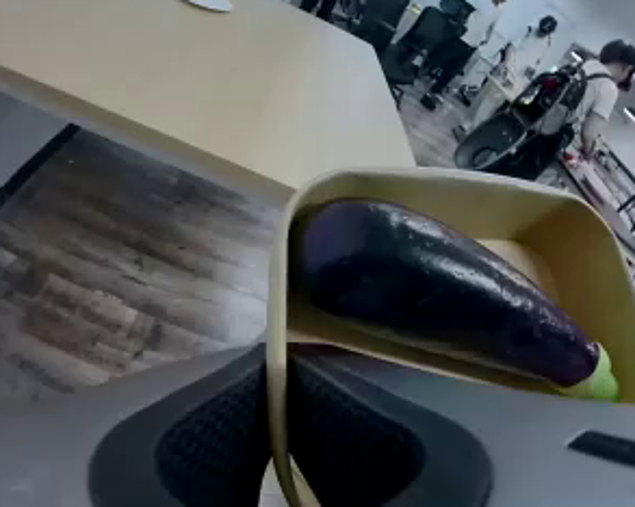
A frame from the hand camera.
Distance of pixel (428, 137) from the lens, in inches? Approximately 109.4 in.
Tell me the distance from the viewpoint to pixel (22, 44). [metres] Maybe 0.274 m.
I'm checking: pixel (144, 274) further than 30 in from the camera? Yes
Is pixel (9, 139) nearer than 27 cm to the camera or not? No
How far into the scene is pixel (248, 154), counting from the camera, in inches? Estimated at 15.2 in.
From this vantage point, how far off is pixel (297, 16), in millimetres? Pixel (297, 16) sits about 887 mm away.
